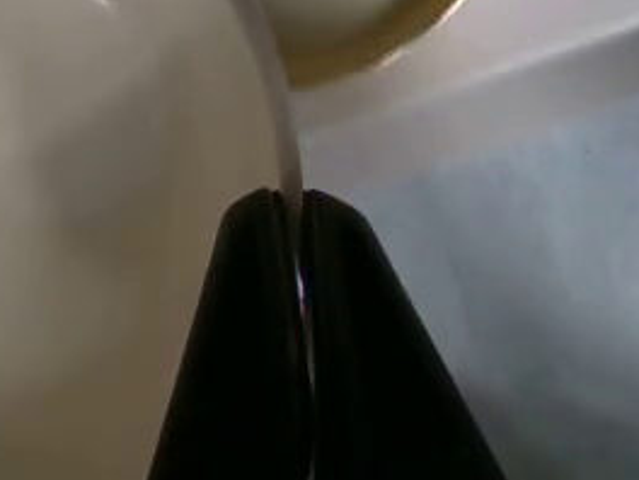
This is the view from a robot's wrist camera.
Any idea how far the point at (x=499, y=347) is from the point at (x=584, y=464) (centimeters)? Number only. 10.5
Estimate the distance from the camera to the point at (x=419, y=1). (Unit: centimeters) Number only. 22.0
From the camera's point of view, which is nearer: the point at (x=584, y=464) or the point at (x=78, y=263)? point at (x=78, y=263)
